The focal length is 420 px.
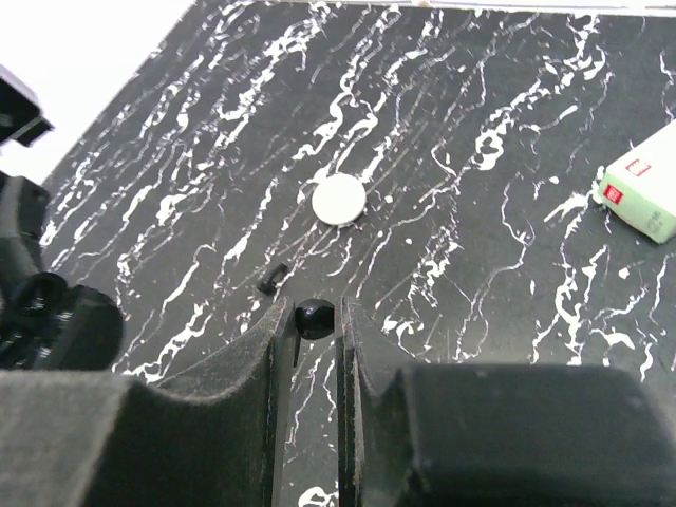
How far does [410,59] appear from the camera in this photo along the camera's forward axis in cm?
45.2

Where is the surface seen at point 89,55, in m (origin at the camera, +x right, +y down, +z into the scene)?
(-0.373, -0.302, 0.614)

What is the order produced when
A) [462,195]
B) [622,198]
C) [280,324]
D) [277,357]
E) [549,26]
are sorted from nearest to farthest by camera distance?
1. [277,357]
2. [280,324]
3. [622,198]
4. [462,195]
5. [549,26]

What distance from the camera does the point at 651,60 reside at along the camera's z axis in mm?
353

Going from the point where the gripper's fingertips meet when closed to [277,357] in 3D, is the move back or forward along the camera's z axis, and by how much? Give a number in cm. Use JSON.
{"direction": "back", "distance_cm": 6.2}

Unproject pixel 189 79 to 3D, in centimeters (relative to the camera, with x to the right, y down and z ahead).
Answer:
(-21.1, -25.1, 58.3)

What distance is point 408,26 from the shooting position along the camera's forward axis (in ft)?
1.570

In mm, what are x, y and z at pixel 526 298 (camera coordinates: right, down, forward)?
(136, 30, 299)

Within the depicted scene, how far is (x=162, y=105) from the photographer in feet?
1.895

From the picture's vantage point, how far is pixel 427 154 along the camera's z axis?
15.22 inches

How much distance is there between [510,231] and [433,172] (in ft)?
0.295

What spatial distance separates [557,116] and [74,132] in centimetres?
65.1

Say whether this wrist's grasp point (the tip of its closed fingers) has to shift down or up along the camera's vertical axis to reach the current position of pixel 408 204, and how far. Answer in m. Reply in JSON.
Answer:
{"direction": "up", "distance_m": 0.064}

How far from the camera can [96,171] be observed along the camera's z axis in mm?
558

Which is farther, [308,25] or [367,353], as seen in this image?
[308,25]

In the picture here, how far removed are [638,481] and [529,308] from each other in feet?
0.957

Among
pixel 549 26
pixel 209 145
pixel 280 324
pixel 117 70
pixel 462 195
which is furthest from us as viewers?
pixel 117 70

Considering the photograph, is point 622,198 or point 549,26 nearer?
point 622,198

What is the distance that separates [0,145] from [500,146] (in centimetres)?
37.0

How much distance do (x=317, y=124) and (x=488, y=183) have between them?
200mm

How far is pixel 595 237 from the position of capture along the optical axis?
30.2cm

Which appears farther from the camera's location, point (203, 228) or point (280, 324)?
point (203, 228)

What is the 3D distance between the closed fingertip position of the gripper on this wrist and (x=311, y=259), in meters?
0.229

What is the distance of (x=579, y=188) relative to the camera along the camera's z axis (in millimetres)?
323

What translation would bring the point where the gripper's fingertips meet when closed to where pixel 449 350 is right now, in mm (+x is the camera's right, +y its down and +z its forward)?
(88, 51, 152)

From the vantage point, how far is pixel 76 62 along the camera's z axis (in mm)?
603

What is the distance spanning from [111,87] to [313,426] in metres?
0.616
